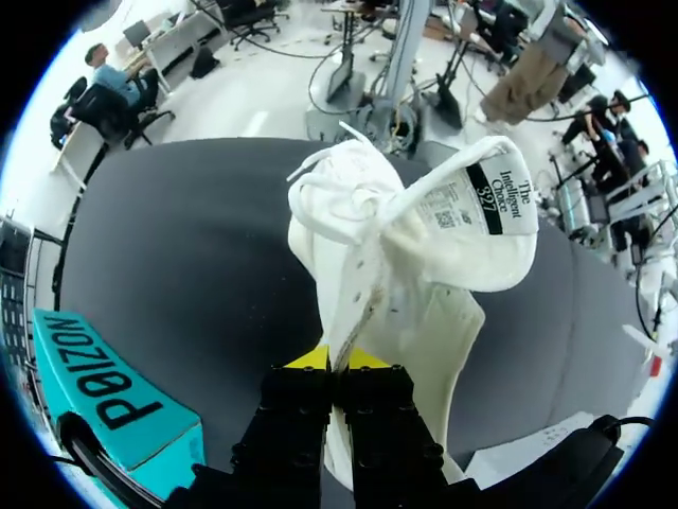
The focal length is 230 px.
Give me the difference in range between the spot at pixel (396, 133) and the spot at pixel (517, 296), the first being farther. ~718 mm.
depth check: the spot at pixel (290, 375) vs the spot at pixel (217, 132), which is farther The spot at pixel (217, 132).
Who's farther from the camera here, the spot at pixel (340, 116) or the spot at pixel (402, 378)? The spot at pixel (340, 116).
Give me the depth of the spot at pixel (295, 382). ~79 mm.
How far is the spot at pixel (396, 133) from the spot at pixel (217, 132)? ~1212 mm.
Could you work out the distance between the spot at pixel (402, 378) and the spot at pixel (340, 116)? ~996 mm.
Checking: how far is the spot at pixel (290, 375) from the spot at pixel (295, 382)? ~4 mm.
